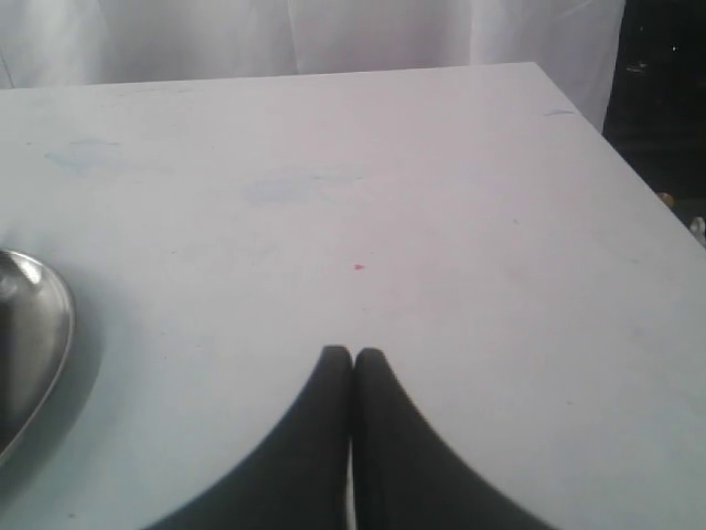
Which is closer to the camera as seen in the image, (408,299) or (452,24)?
(408,299)

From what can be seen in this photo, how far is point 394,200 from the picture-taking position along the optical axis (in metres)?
0.450

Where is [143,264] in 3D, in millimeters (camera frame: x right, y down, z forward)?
(-155, 17, 407)

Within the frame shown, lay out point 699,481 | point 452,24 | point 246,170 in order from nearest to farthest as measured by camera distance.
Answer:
point 699,481 < point 246,170 < point 452,24

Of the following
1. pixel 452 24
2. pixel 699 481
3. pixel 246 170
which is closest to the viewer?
pixel 699 481

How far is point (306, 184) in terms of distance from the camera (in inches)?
18.80

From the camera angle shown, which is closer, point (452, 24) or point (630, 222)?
point (630, 222)

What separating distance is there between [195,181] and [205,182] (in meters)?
0.010

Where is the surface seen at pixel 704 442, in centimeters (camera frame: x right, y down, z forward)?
(17.3, 9.8, 26.8)

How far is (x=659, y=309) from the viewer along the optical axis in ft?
1.107

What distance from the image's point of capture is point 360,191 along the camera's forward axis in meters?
0.464

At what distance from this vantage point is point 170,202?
18.53 inches

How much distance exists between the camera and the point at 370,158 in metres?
0.507

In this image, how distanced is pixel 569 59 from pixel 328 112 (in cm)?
36.4

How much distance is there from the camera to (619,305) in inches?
13.49

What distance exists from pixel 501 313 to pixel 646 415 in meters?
0.095

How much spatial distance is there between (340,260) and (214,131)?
25.7 cm

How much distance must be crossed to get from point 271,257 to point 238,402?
0.125 m

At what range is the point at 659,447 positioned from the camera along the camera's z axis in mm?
268

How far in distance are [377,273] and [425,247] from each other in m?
0.044

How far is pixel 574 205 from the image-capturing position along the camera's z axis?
42.6cm

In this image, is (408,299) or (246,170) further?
(246,170)

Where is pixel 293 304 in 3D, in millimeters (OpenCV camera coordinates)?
(-39, 42, 363)
